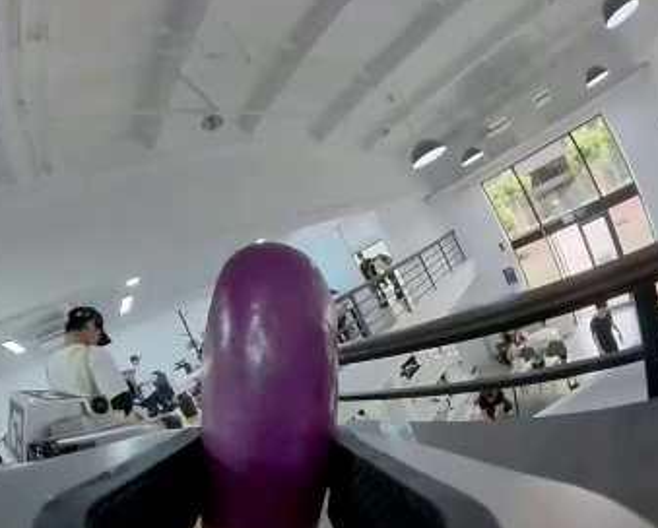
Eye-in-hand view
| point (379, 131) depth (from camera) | 5.2 meters. |
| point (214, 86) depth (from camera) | 2.9 meters. |
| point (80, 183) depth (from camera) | 2.2 meters. |
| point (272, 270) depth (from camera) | 0.1 meters. |
